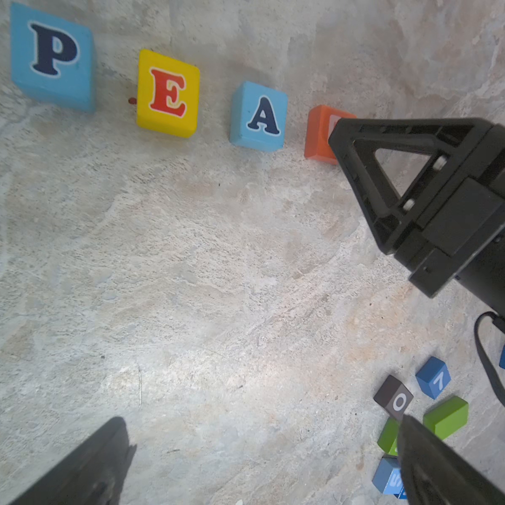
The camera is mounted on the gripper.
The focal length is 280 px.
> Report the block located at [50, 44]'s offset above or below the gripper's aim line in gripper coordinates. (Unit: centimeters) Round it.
Up 11 centimeters
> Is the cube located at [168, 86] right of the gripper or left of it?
Left
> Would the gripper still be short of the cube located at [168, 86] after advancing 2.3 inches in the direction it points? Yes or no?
Yes
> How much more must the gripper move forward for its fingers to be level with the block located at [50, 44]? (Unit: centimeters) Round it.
About 8 centimeters
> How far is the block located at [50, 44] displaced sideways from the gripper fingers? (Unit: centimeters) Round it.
Left 9 centimeters
